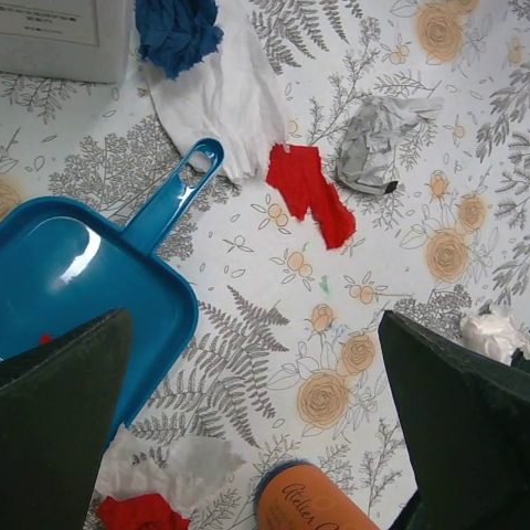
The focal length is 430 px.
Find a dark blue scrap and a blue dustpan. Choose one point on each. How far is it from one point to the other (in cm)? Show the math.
Dark blue scrap: pixel (178, 32), depth: about 24.3 cm
Blue dustpan: pixel (55, 265), depth: about 24.3 cm
Difference across the image: about 14.8 cm
Depth difference = 24.3 - 24.3 = 0.0 cm
Straight-line distance = sqrt(difference across the image^2 + depth difference^2) = sqrt(14.8^2 + 0.0^2) = 14.8 cm
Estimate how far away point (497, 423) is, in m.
0.077
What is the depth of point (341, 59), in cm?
30.2
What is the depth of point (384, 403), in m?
0.320
